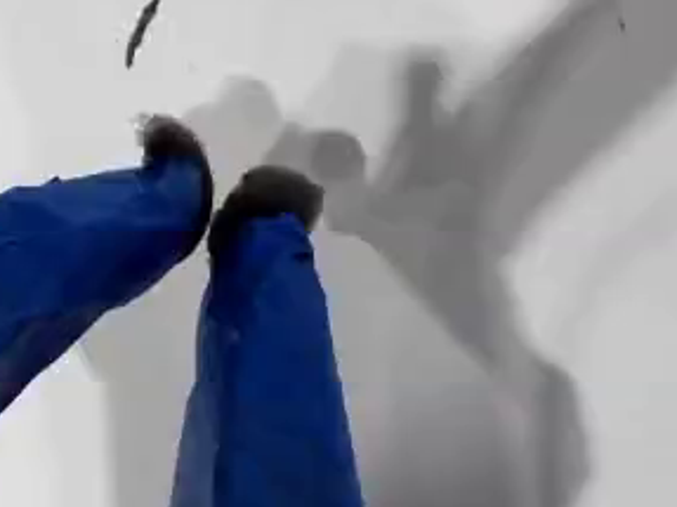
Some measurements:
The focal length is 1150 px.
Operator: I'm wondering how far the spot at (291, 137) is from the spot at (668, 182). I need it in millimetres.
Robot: 58 millimetres
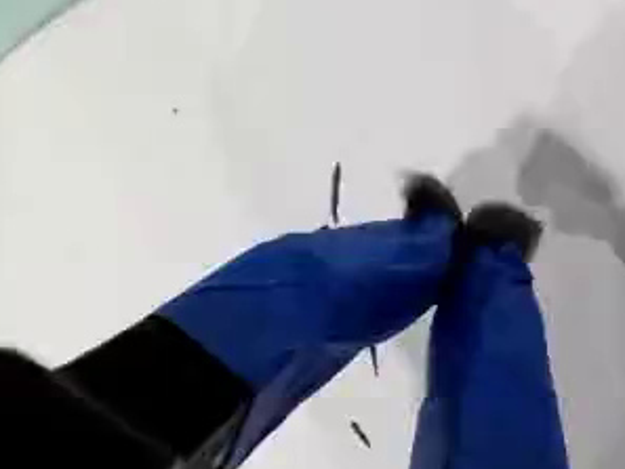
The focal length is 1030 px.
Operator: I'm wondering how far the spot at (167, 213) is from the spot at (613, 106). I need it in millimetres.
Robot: 120 millimetres
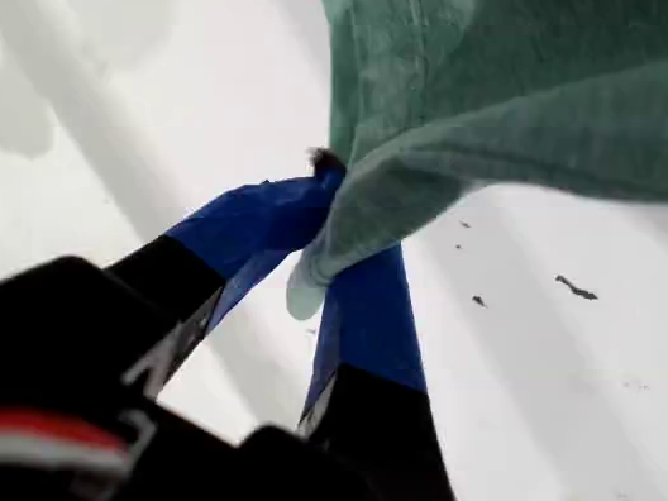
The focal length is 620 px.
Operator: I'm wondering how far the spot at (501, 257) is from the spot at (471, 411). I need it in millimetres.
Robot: 84 millimetres
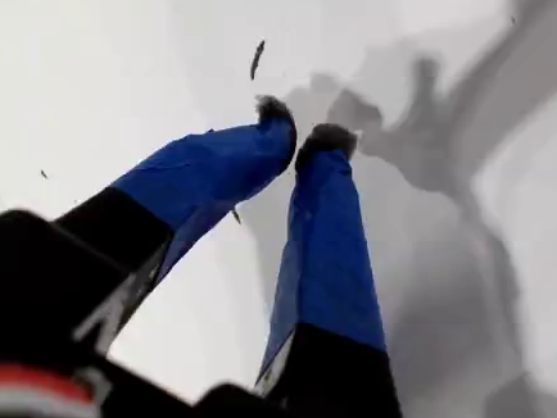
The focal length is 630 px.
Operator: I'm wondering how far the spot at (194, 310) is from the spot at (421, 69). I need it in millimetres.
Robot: 121 millimetres
